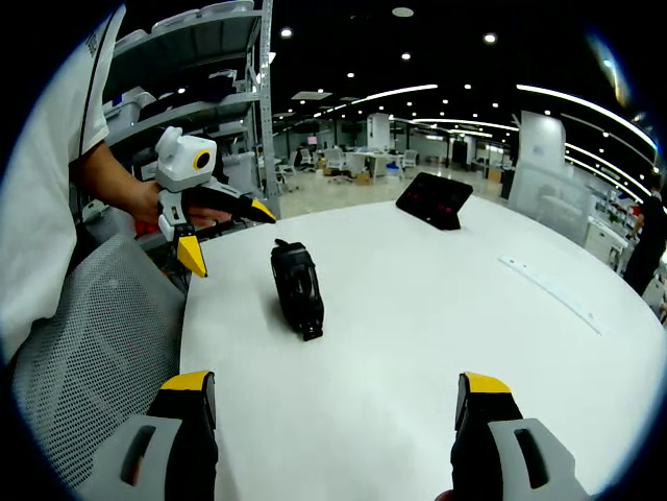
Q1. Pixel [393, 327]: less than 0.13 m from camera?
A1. no

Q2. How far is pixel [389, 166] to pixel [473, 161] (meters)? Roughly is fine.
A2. 2.7 m

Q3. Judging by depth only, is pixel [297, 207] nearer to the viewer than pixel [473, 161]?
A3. yes

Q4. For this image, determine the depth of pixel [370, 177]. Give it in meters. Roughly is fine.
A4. 4.2 m

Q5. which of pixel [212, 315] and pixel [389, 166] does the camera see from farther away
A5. pixel [389, 166]

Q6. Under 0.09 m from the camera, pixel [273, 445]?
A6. no

